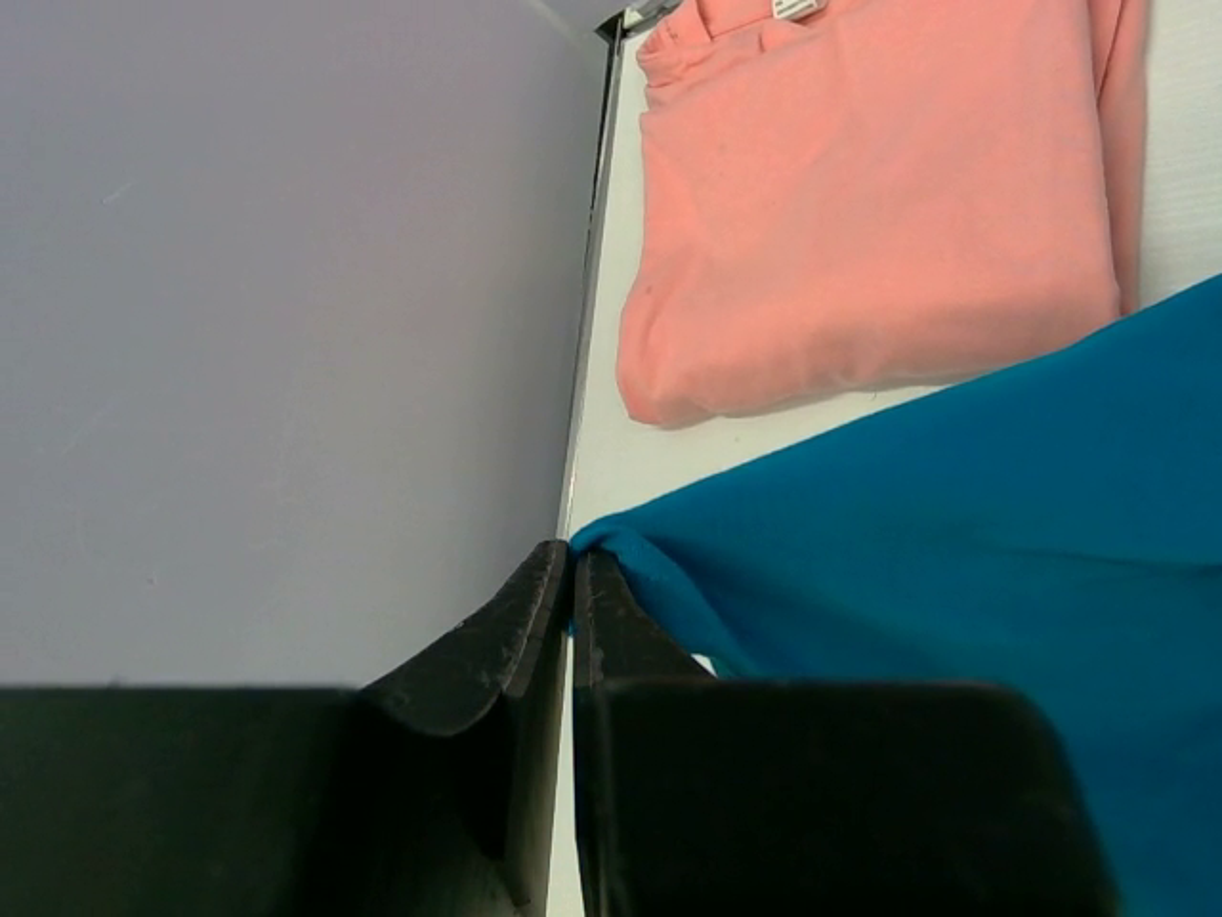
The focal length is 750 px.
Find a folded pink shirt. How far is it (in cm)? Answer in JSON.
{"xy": [879, 191], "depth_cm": 32.8}
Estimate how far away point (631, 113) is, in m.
0.500
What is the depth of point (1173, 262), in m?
0.274
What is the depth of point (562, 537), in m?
0.497
